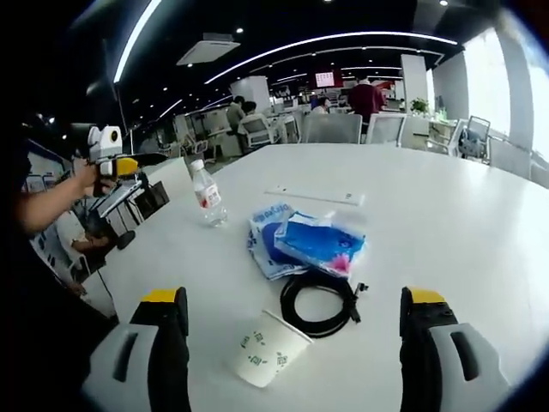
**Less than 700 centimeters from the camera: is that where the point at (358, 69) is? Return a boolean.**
True

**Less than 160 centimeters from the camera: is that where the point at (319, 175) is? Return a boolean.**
True

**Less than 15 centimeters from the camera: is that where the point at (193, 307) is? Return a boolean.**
False

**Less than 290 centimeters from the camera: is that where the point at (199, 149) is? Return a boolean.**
False

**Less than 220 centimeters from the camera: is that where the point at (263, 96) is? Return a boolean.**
False

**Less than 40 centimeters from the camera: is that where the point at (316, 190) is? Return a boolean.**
False

